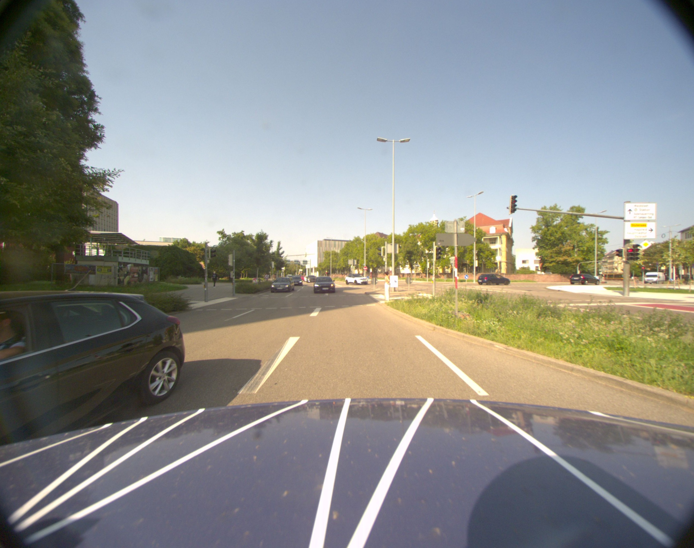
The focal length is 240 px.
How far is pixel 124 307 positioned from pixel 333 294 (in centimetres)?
1670

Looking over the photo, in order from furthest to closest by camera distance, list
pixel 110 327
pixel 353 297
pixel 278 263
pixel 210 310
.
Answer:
pixel 278 263, pixel 353 297, pixel 210 310, pixel 110 327

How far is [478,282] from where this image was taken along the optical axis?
30.1m

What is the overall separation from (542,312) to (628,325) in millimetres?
1467

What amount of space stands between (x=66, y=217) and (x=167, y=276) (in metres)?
37.1

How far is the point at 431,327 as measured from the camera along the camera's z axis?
6.94 m

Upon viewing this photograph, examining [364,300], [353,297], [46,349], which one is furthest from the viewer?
[353,297]

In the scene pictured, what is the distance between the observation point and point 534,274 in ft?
215

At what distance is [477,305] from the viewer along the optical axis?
28.0 ft

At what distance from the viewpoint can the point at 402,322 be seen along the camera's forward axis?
27.3ft

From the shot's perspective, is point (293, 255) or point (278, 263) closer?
point (278, 263)

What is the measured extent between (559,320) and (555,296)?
11716 millimetres

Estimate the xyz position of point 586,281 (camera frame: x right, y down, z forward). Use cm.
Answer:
(3527, 72, 3612)

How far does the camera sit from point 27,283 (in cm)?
2251

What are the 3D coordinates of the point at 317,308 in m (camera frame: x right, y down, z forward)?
(-1.51, 1.56, 12.05)

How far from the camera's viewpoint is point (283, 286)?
2214 cm

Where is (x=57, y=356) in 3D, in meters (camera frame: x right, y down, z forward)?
(-2.50, 0.69, 2.10)

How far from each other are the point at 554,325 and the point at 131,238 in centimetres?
7612

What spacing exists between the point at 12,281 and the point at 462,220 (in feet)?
271

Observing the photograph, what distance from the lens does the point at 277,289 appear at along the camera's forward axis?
71.7ft

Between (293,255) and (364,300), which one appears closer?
(364,300)

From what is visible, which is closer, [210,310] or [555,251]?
[210,310]

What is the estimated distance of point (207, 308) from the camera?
13.0 metres
